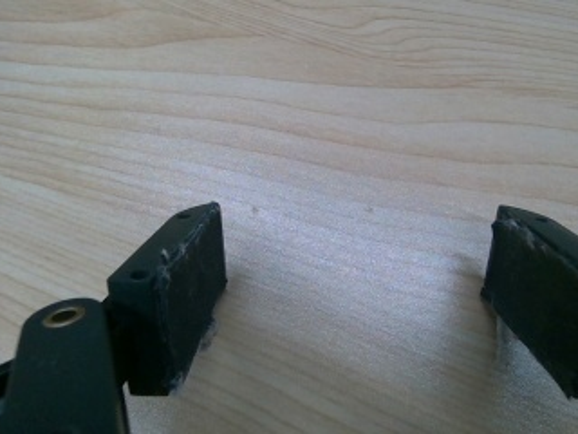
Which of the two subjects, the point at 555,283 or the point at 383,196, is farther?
the point at 383,196

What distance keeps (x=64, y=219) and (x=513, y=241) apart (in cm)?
11.9

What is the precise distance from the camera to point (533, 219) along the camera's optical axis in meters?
0.077

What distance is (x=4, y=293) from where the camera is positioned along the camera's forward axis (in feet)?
0.362

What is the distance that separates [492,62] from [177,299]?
0.445 ft

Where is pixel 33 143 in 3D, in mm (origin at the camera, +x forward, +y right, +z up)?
(134, -82, 24)

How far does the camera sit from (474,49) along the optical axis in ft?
0.462

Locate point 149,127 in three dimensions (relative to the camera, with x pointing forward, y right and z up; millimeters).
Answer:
(134, -46, 30)

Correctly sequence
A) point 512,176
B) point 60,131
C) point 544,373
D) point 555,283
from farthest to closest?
point 60,131, point 512,176, point 544,373, point 555,283

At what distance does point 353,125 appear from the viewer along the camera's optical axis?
12.8 cm

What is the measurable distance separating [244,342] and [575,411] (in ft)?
0.257

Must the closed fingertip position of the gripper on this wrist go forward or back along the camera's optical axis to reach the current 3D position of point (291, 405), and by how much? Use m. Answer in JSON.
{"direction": "back", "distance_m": 0.020}

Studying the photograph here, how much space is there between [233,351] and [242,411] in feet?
0.045

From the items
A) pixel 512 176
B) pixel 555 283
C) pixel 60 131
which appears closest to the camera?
pixel 555 283

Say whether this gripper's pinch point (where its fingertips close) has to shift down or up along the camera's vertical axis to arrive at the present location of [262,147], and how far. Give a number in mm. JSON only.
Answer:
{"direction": "up", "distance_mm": 29}

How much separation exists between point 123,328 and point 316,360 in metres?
0.048

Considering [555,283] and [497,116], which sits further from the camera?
[497,116]

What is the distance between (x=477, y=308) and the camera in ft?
0.320

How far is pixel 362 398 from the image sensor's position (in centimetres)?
9.1

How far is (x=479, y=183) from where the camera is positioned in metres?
0.115

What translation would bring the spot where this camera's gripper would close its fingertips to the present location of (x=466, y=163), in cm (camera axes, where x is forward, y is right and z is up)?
(0.7, 3.7, 2.3)

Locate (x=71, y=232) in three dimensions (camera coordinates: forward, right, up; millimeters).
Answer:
(117, -62, -4)

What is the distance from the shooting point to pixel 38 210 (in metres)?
0.122

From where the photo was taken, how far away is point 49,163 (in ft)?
0.425

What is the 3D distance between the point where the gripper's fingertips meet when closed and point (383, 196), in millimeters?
16

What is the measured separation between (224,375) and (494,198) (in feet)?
0.293

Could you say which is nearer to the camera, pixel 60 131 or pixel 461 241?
pixel 461 241
